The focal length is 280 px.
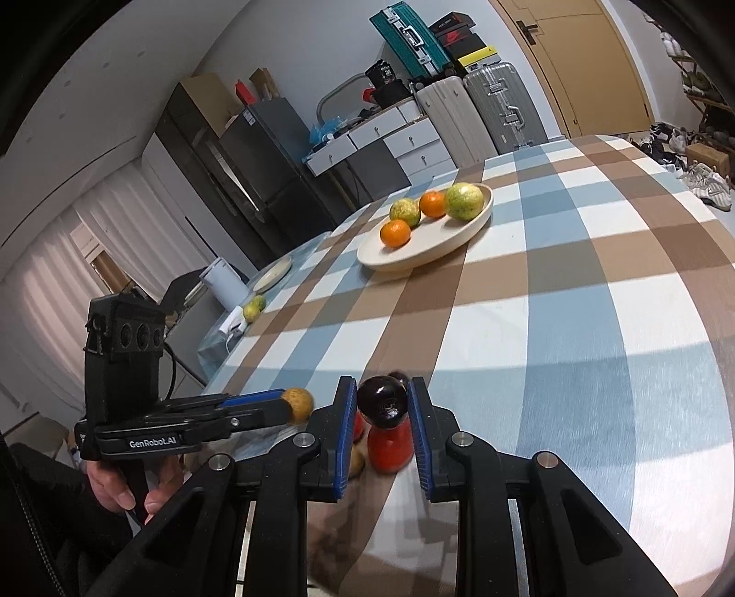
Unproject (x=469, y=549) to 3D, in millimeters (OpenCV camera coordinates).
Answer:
(18, 46, 40)

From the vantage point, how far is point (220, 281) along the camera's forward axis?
1088 millimetres

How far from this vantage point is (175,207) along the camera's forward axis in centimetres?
261.7

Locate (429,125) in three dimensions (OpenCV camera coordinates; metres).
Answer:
(0.310, -1.213, 1.454)

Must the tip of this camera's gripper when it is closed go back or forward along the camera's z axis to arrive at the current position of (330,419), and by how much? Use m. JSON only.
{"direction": "back", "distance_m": 0.039}

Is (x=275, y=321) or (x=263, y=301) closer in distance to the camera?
(x=275, y=321)

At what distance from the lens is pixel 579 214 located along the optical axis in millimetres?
224

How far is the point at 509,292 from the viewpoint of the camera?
20.9 centimetres

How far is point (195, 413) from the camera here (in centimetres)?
14.0

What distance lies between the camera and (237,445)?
9.82 inches

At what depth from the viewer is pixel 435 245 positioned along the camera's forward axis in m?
0.27

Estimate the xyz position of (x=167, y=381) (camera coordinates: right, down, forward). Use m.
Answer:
(-0.994, 0.297, 1.019)

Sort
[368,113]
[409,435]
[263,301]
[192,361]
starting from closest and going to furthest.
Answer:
[409,435]
[263,301]
[192,361]
[368,113]

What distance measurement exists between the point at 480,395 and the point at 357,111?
242.8cm

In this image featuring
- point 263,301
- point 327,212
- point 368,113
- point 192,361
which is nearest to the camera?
point 263,301

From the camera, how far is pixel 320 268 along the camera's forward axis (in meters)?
0.51

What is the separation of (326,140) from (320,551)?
2.27 metres

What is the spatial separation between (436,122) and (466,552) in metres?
1.91

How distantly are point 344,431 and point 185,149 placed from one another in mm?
3307

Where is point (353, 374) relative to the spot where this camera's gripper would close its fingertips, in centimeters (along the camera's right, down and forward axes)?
(-2.5, 1.3, 11.1)

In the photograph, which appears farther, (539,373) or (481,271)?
(481,271)

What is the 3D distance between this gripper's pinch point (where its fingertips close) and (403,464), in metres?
0.05

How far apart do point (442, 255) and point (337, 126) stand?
218.0cm

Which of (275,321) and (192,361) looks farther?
(192,361)

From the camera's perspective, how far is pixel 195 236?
2887 mm

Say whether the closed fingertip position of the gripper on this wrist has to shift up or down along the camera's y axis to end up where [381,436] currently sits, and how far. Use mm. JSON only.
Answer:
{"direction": "down", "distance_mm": 28}

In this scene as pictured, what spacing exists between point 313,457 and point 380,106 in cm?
218.8
